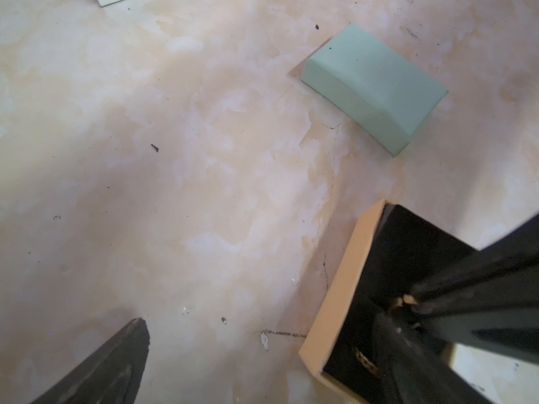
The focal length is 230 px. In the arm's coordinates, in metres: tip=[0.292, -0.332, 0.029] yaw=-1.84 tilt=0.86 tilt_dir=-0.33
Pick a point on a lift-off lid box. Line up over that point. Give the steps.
Lift-off lid box: pixel (337, 289)
Going straight down, the gripper lands at: (255, 326)
Gap right in the picture ~ 0.039 m
Gap up in the picture ~ 0.016 m
Picture right, in the arm's axes = (cos(yaw), sin(yaw)) = (cos(-1.84), sin(-1.84)) = (-0.266, -0.964)
Picture up, in the arm's axes = (-sin(yaw), cos(yaw)) = (0.964, -0.266)
Move = gap right * picture right + gap up * picture up = 0.039 * (-0.266, -0.964) + 0.016 * (0.964, -0.266) = (0.005, -0.042) m
New position = tip + move = (0.292, -0.332) + (0.005, -0.042) = (0.297, -0.374) m
Distance to move = sqrt(0.005**2 + (-0.042)**2) = 0.042 m
Already lined up (within 0.02 m)? 0.042 >= 0.02, so no
